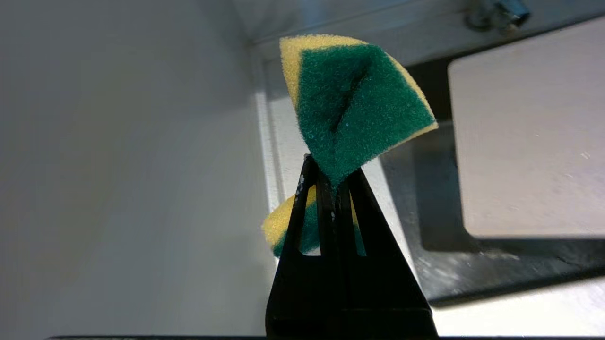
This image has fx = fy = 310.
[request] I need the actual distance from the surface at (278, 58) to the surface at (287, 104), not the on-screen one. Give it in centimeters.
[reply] My estimate is 12.6 cm.
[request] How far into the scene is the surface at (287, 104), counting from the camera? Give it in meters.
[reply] Approximately 0.576 m.
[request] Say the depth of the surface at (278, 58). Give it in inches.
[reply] The camera is 24.9 in from the surface at (278, 58).
